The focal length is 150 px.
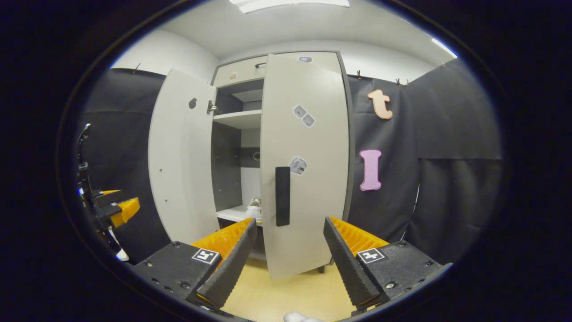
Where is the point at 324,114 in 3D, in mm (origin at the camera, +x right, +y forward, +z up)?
(104, 366, 158)

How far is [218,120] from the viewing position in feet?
1.67

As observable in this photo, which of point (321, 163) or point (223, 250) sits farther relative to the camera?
point (321, 163)

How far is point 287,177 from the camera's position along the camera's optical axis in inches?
13.05

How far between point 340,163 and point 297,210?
0.636 feet

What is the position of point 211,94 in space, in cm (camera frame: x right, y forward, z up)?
(-29.7, 43.9, 31.0)

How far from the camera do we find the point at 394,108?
82.3cm

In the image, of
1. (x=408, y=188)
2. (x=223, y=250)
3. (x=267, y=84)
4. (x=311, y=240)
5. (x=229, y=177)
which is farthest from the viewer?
(x=408, y=188)

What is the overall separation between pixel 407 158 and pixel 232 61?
52.21 inches

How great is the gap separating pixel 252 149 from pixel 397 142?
1.03 meters

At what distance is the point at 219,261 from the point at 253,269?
68.0cm

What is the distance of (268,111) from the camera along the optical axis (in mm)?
320

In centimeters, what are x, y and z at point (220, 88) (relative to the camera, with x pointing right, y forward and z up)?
(-28.1, 47.4, 36.0)

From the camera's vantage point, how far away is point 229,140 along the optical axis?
0.64 metres

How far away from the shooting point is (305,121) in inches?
13.84

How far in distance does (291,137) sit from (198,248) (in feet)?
1.04

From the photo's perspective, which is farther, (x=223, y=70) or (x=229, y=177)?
(x=229, y=177)

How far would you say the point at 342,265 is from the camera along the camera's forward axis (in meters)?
0.07

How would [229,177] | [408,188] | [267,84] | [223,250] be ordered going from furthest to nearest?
[408,188], [229,177], [267,84], [223,250]

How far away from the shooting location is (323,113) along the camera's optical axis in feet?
1.20

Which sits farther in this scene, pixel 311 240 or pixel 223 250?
pixel 311 240

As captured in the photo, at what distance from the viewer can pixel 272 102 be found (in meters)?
0.32

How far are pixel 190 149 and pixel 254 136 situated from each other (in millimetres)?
410
